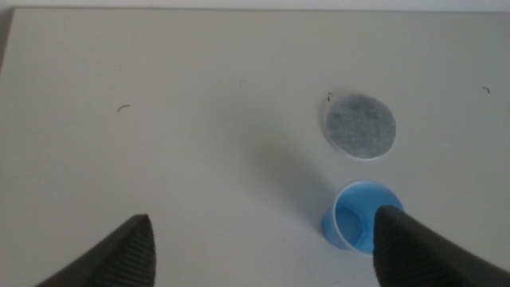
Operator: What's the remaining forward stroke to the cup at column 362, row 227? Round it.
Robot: Around 10 inches
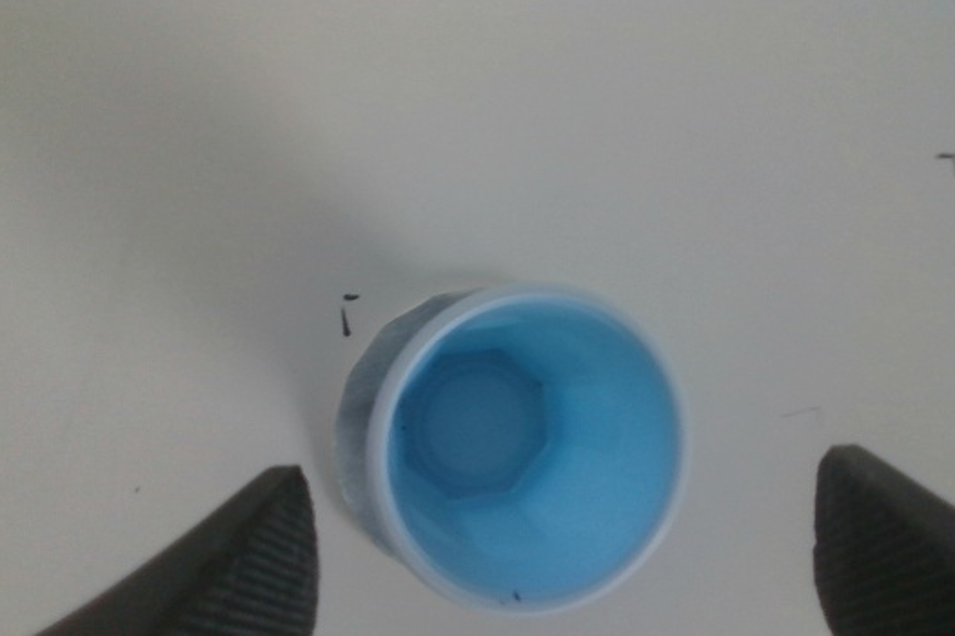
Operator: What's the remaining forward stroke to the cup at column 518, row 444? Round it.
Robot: Around 4 inches
